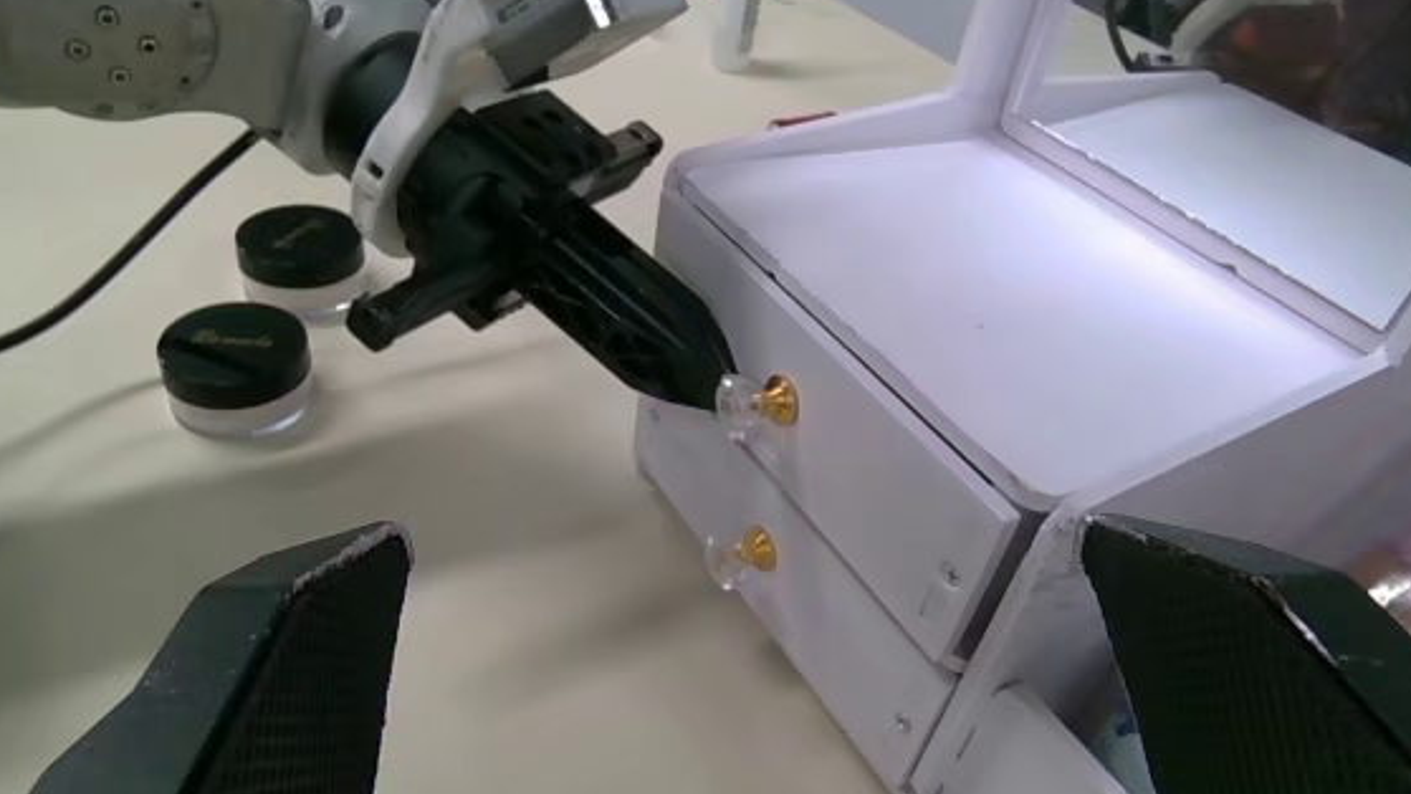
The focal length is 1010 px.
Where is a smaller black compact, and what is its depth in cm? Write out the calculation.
Pixel: (236, 362)
Edge pixels: (160, 370), (309, 370)
Apparent span = 309 - 160 = 149 px
Real span: about 5.1 cm
Distance = focal length * real span / apparent span = 1010 * 5.1 / 149 = 34.6 cm
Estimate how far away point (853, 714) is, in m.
0.285
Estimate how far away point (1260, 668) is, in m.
0.074
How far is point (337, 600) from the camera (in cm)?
8.0
